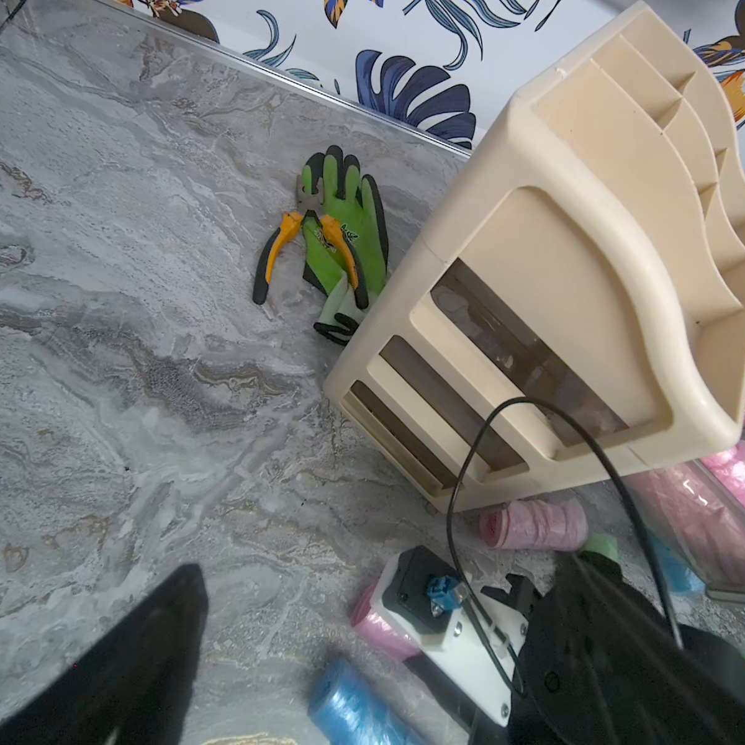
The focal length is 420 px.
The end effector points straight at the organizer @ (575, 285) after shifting 0.08 m to the right and 0.03 m up.
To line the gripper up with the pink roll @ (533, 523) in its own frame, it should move 0.13 m to the right and 0.21 m down.
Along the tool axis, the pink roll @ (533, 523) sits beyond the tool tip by 0.20 m.
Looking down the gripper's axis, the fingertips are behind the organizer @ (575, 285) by 0.11 m.
